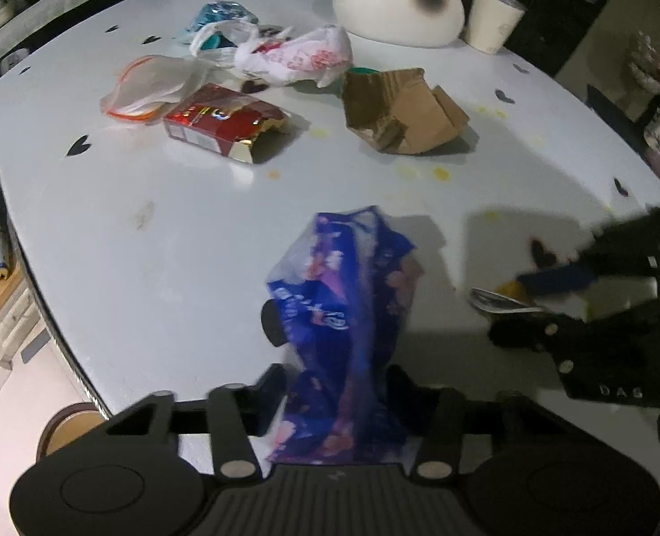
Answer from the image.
### Please report the distance between the lens and the torn brown cardboard box at (x=399, y=112). (Unit: millimeters) Roughly is fine. Just the number.
206

### From the camera, how far is the surface at (x=291, y=146)? (Unit: millimeters) Roughly is fine. Just the number.
216

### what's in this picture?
A black gripper is at a blue floral plastic packet over a white table, with crumpled packaging and other items further back.

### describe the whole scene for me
A white table with a curved edge and dark heart-shaped marks has used packaging towards the back, including a red box, brown cardboard and plastic bags. In the foreground, black gripper jaws are on either side of a blue packet with pink flowers. Another black device is on the right, near a shiny metal utensil.

### Identify whichever of the surface at (x=330, y=121) and the surface at (x=195, y=447) lies farther from the camera.
surface at (x=330, y=121)

### Given the surface at (x=101, y=482) and the red snack box at (x=223, y=124), return the one farther from the camera.
red snack box at (x=223, y=124)

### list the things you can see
A blue floral packet, a red box, crumpled brown cardboard, plastic bags, a pale cup, a rounded white object, a spoon-like metal utensil and black gripper parts on or around a white table.

